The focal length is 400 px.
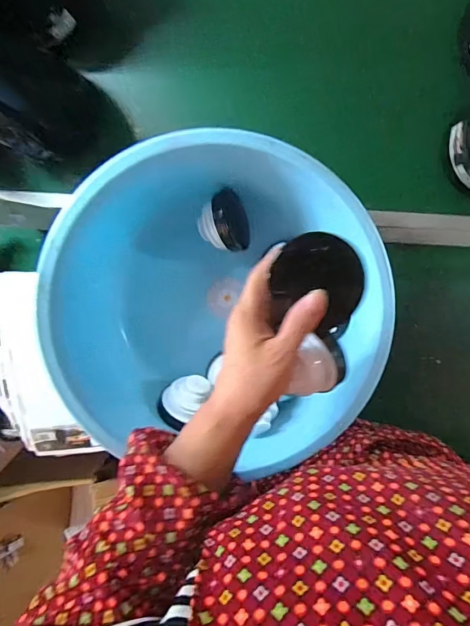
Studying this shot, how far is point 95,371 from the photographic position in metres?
0.463

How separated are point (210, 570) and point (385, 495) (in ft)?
0.418

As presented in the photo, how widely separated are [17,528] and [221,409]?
3.638 ft

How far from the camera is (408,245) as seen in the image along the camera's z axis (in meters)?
0.548

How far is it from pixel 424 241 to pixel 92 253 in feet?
1.431

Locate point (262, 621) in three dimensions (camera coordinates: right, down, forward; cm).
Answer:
(1.6, 16.4, 21.1)

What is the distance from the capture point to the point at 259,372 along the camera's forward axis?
11.90 inches

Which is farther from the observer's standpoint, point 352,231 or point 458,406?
point 458,406

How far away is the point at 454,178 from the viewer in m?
0.492

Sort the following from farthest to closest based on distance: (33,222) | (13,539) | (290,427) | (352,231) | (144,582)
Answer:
(13,539)
(33,222)
(290,427)
(352,231)
(144,582)

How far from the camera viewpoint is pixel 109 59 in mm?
563

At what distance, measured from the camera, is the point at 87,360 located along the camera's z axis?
1.491 ft

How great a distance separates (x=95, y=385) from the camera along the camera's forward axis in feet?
1.518

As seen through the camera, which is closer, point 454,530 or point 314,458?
point 454,530

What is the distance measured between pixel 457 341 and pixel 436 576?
42.0cm

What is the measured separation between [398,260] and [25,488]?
1126 mm

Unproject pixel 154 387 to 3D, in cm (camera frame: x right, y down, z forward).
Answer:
(-10.1, 9.8, 52.7)

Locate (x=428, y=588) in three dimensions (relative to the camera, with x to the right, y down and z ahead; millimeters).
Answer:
(103, 146, 202)

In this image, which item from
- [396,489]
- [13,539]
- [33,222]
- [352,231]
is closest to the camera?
[396,489]

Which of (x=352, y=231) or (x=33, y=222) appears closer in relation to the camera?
(x=352, y=231)

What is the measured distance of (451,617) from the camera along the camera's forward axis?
18.9 cm

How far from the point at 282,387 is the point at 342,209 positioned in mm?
219

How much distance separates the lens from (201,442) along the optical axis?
0.309m
